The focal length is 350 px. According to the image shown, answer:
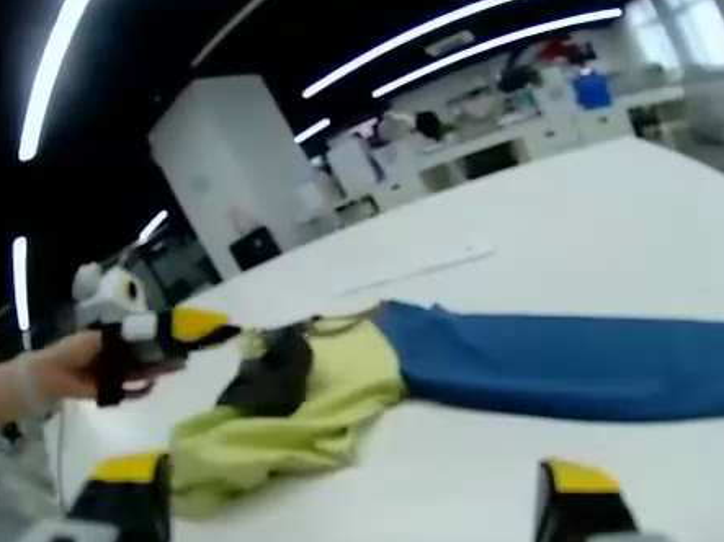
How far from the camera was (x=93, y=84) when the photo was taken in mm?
2101

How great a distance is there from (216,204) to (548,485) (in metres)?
3.351

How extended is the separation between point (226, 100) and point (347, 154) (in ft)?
4.661

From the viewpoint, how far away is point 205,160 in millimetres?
2865

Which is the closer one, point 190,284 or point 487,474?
point 487,474

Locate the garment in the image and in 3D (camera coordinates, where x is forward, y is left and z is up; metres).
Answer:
(291, 402), at (0.296, 0.065, -0.121)

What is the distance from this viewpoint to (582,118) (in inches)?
68.92

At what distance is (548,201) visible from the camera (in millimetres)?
556

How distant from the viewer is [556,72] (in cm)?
181.7

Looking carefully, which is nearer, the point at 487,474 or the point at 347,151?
the point at 487,474

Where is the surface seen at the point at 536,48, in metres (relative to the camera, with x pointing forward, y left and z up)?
(4.853, -3.299, 4.269)

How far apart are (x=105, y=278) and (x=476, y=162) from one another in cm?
337.2

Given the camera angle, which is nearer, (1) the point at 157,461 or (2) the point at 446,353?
(1) the point at 157,461

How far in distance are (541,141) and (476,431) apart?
90.05 inches

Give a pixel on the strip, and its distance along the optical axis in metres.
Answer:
(422,268), 0.539 metres

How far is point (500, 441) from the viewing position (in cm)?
19.0

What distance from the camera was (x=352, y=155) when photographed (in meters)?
2.573

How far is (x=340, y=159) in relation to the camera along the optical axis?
2600 millimetres

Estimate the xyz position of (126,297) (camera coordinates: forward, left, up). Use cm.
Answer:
(29.8, 24.6, -2.4)
